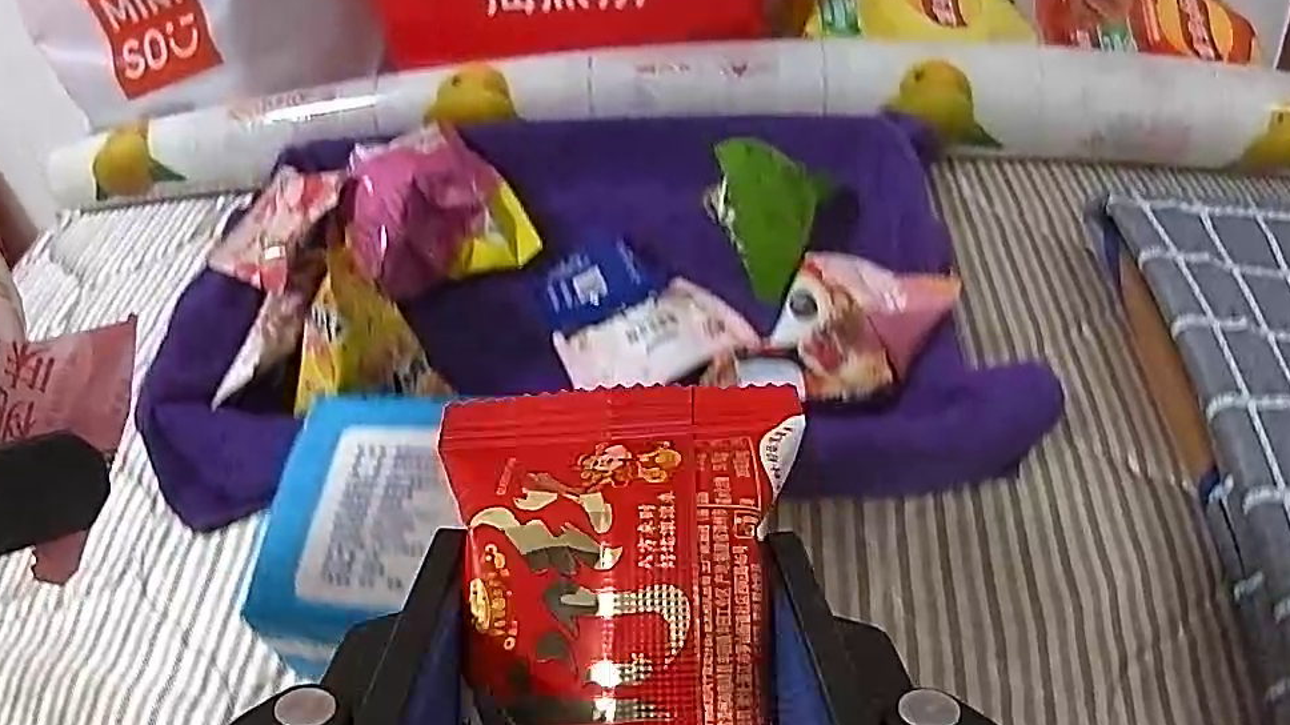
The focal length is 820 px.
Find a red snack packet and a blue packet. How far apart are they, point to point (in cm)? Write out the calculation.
Red snack packet: pixel (619, 511), depth ≈ 10.5 cm
Blue packet: pixel (597, 283), depth ≈ 34.8 cm
Offset across the image ≈ 4.8 cm
Depth offset = 34.8 - 10.5 = 24.3 cm
Total distance = sqrt(offset across the image^2 + depth offset^2) = sqrt(4.8^2 + 24.3^2) = 24.8 cm
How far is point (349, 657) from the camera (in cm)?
8.6
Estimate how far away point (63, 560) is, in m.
0.123
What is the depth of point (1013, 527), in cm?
27.6
